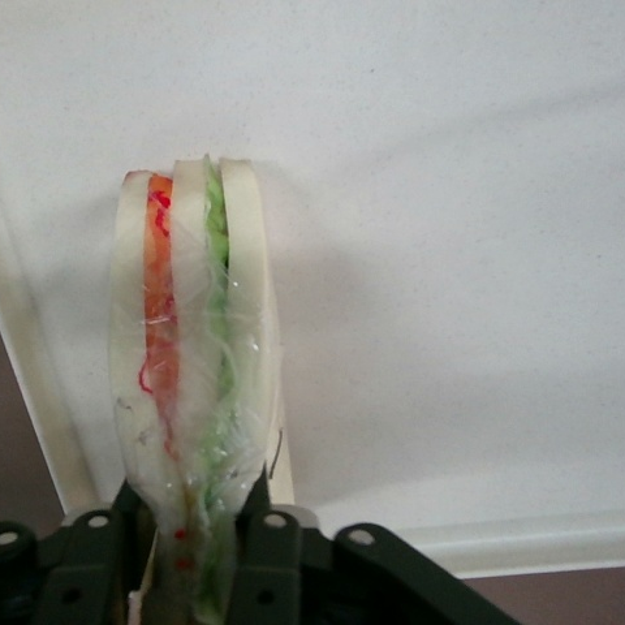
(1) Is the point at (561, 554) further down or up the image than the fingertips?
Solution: down
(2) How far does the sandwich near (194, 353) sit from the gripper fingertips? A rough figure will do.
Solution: 52mm
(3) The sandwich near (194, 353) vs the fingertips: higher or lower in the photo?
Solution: higher
